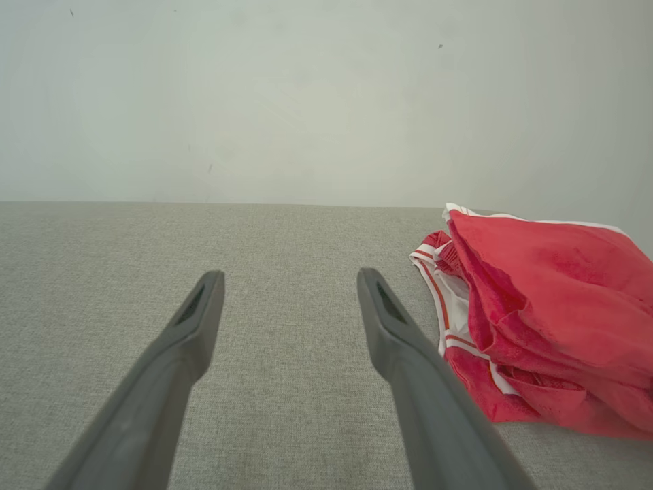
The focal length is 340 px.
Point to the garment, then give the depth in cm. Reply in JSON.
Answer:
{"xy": [560, 306], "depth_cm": 19.7}

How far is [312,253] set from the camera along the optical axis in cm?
34.0

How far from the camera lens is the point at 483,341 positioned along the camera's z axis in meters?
0.190

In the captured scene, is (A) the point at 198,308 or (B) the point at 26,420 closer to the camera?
(A) the point at 198,308

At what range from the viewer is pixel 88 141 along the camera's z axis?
1.891ft

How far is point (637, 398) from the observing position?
17.2 centimetres

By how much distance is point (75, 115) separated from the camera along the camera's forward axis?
556 mm

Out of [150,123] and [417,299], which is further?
[150,123]

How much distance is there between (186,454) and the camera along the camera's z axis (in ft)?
0.558

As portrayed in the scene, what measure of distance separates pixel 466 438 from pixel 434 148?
2.040 feet

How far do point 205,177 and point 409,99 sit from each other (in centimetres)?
38.5

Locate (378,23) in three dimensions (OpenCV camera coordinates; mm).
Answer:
(78, -334, 530)

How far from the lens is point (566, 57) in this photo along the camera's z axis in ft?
1.853

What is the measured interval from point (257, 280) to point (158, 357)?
0.225 m

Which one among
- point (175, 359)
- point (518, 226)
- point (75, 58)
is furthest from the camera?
point (75, 58)

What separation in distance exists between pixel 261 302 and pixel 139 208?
0.273m

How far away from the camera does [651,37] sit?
55.5 centimetres

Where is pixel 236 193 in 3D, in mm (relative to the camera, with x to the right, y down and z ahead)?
(-173, -99, 639)
